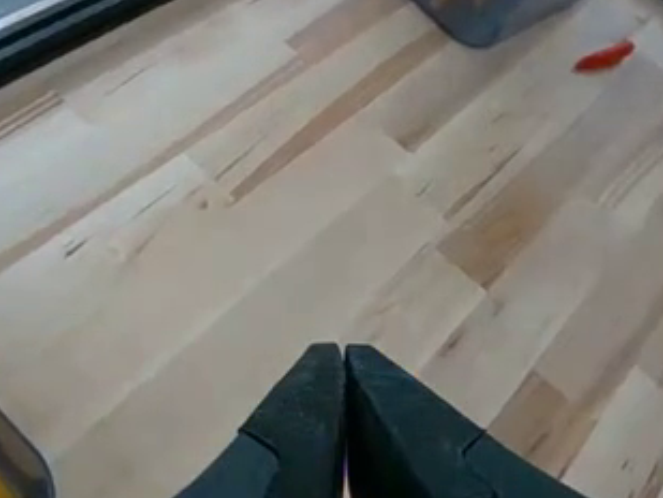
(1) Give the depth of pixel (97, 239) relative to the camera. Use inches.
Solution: about 13.8in
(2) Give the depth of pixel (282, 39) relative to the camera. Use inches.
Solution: about 18.2in
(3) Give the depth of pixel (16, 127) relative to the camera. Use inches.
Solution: about 14.6in
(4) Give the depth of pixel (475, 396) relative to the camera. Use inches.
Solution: about 14.5in
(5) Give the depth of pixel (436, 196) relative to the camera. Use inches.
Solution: about 16.9in
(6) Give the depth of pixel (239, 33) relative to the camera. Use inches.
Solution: about 17.9in
